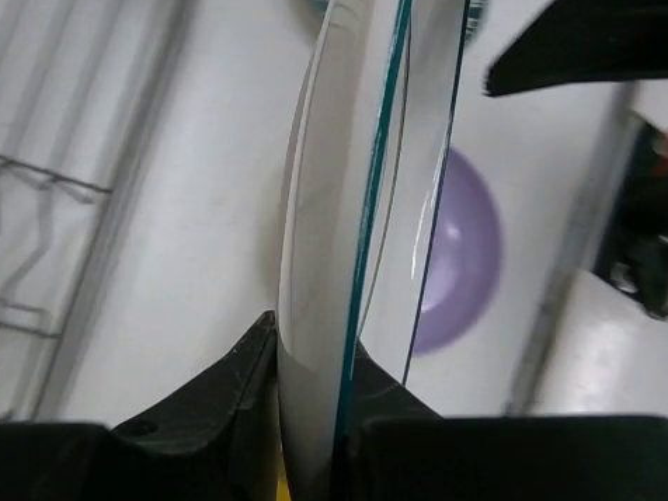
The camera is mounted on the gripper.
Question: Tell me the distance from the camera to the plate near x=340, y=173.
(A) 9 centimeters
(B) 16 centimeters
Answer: A

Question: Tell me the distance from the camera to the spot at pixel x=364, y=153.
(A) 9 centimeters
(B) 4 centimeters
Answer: A

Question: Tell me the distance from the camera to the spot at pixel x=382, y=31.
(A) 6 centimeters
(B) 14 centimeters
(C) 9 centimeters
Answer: C

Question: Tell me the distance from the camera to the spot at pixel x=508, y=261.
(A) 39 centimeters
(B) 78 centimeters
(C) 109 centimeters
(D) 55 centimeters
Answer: D

